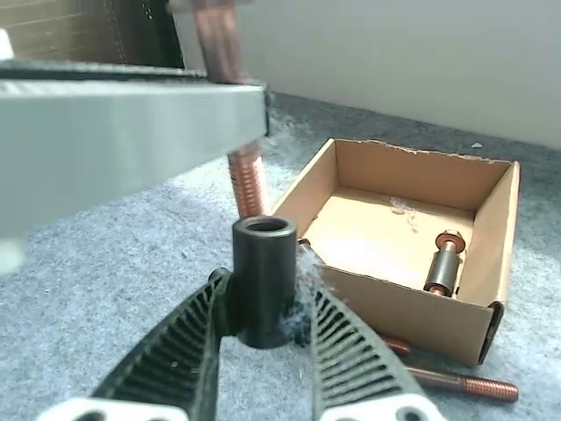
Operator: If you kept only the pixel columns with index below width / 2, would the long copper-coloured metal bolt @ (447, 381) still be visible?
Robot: no
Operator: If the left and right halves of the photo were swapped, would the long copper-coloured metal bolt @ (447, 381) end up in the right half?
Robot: no
